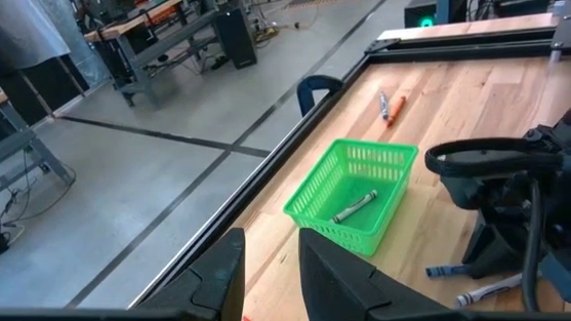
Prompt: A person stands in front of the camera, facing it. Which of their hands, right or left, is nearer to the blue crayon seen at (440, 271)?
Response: left

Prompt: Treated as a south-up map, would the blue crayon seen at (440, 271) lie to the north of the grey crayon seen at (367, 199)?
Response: yes

